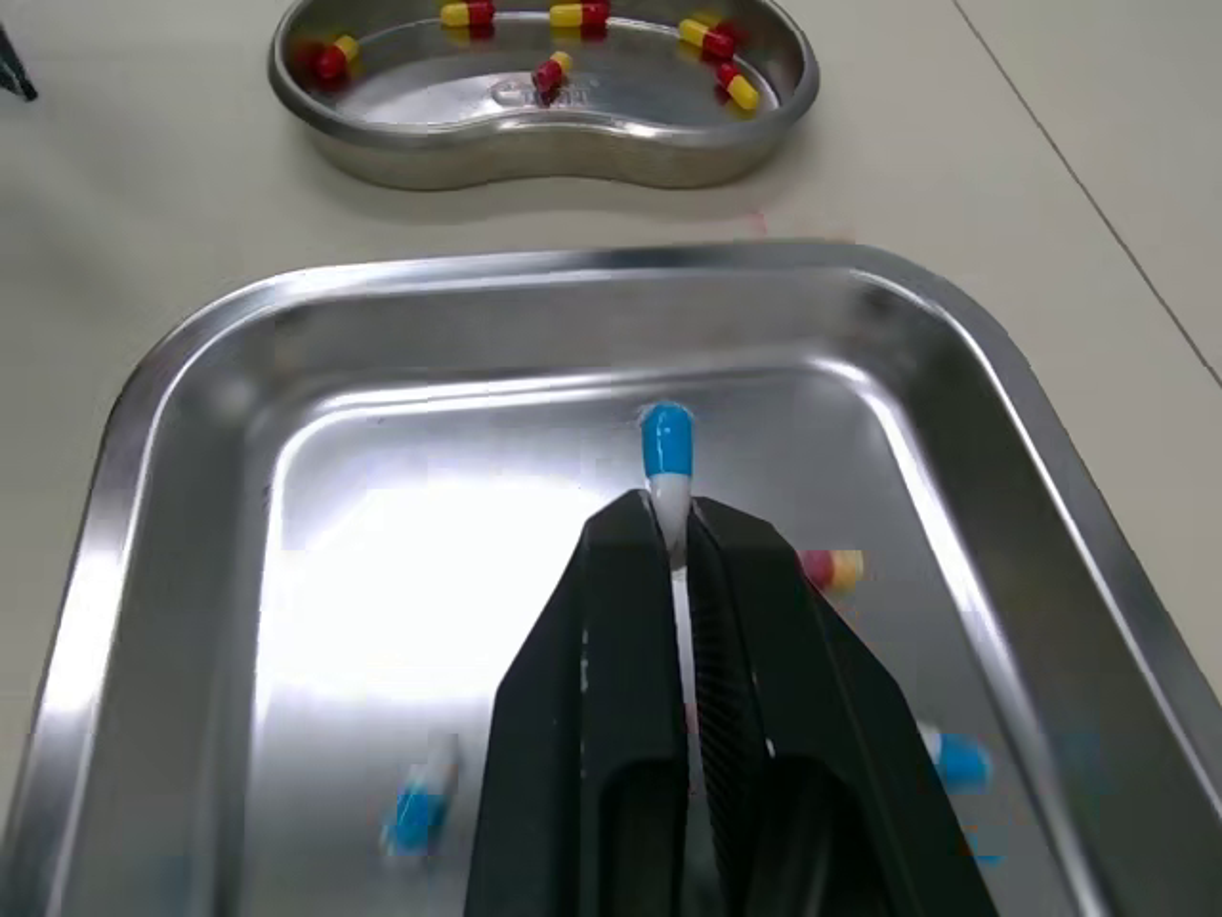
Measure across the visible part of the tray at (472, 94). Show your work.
Real size: about 17.1 cm
Opposite edges: (277, 94), (816, 94)
Size in the image = 816 - 277 = 539 px
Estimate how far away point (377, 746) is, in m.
0.150
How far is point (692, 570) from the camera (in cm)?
9.4
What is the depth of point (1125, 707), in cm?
14.7
